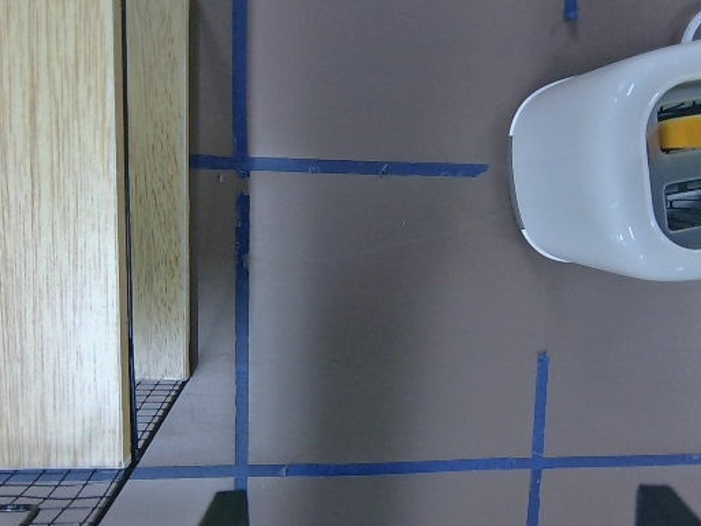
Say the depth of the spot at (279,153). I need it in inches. ~18.5 inches.
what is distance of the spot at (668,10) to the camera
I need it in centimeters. ~47.5 centimeters.
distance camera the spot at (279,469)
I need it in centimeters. ~50.1 centimeters.
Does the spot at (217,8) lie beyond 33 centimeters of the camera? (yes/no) Yes.
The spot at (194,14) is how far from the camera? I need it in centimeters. ~45.4 centimeters.
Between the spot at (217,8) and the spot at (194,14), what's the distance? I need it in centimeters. ~1.7 centimeters.
